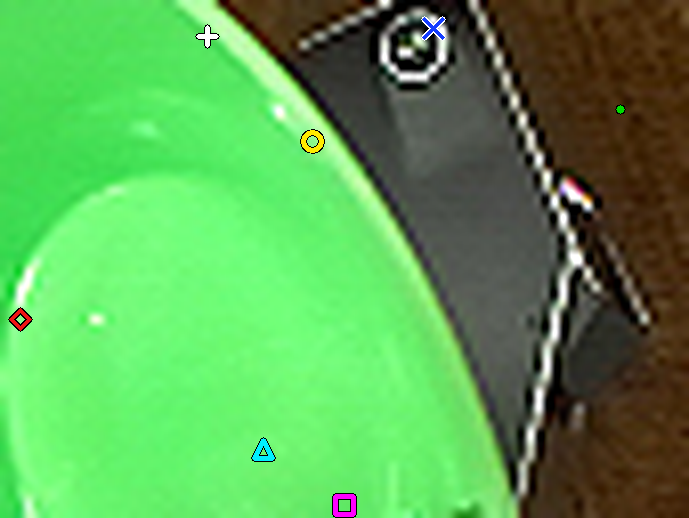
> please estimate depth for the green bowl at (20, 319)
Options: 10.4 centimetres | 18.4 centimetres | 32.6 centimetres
18.4 centimetres
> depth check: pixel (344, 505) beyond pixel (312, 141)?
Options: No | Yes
Yes
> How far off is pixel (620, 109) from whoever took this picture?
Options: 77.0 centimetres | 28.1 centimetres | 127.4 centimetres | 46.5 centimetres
77.0 centimetres
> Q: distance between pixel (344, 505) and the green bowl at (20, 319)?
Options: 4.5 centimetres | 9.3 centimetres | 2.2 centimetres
9.3 centimetres
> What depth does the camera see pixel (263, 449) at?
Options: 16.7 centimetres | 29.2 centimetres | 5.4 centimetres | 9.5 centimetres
16.7 centimetres
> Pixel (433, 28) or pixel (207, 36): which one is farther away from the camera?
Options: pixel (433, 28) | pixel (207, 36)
pixel (433, 28)
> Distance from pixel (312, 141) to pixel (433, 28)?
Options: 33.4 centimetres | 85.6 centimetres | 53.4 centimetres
53.4 centimetres
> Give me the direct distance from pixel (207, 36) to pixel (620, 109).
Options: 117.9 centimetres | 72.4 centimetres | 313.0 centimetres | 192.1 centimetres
72.4 centimetres
